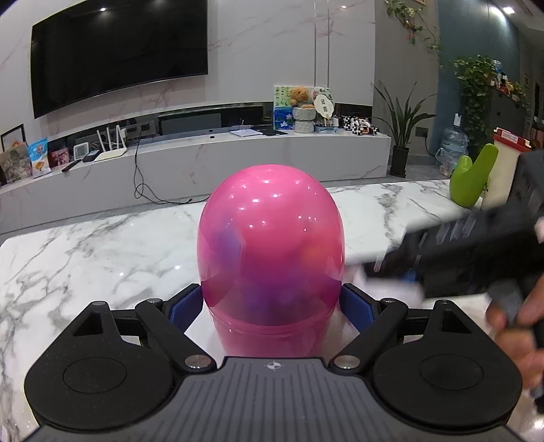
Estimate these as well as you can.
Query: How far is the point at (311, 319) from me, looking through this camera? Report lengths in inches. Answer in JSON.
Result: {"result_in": 4.5}
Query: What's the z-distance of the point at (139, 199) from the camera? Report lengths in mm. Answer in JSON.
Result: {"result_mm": 1310}
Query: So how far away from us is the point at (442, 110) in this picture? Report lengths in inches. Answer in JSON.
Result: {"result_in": 69.8}
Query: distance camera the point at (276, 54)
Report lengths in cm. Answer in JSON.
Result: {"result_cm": 133.2}
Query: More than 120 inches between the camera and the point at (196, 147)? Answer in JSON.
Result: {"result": false}
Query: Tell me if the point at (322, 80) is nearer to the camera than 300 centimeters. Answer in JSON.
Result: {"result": true}
